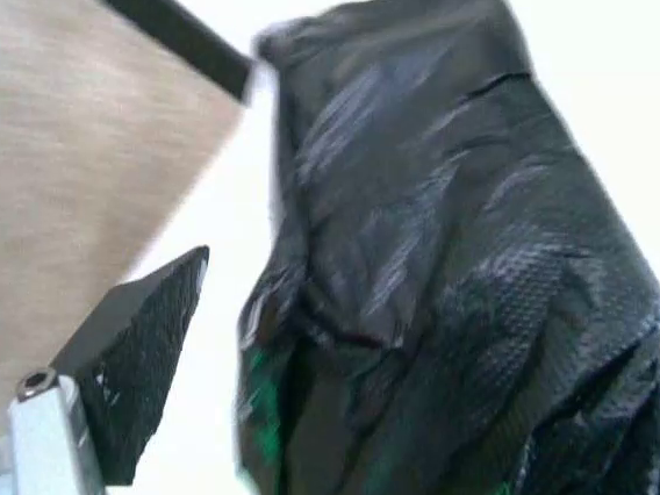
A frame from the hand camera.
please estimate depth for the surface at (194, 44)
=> 461 mm
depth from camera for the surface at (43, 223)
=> 313 mm
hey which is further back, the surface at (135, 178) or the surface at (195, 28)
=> The surface at (195, 28)
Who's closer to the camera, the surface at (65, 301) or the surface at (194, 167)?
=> The surface at (65, 301)
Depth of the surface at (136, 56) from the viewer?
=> 424 mm
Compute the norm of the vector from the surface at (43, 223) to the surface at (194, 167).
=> 168 mm
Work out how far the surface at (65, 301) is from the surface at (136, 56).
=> 228 mm
